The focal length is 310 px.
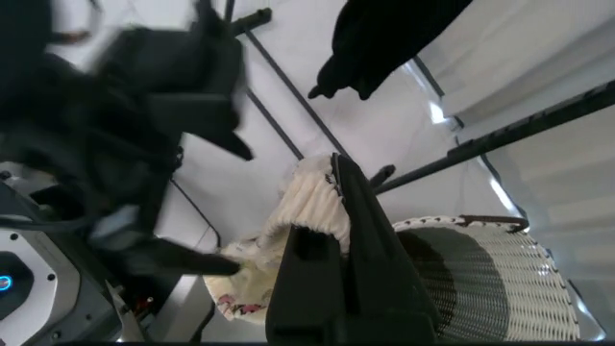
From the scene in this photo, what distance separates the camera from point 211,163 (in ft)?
2.995

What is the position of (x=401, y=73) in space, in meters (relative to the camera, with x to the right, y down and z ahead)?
(0.403, -0.418, 1.292)

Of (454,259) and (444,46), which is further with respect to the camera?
(444,46)

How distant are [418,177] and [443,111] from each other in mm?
671

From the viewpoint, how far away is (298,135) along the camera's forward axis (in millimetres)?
1039

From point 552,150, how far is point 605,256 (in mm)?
434

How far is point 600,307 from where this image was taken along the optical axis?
125.6 cm

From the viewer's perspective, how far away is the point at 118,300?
37.4 centimetres

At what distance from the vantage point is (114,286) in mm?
406

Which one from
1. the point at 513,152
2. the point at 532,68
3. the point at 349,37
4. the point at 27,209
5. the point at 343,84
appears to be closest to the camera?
the point at 27,209

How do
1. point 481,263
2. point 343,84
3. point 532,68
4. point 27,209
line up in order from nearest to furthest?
point 27,209 < point 343,84 < point 481,263 < point 532,68

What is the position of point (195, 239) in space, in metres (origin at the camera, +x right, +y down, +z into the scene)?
(-0.213, 0.129, 0.607)

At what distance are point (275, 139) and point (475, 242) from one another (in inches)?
25.18

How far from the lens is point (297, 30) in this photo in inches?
45.70

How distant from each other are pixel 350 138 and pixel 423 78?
48.8 cm

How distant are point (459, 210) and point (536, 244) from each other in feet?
1.849

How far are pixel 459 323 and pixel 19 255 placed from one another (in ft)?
3.198

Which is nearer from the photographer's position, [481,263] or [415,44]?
[415,44]

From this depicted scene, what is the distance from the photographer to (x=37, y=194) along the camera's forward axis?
1.704 feet

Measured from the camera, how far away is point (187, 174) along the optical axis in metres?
0.880

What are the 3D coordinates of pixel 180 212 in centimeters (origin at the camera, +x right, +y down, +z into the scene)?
(-24.4, 7.7, 61.1)

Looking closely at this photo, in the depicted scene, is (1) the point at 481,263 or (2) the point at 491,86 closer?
(1) the point at 481,263

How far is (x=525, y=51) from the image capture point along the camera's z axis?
1002mm
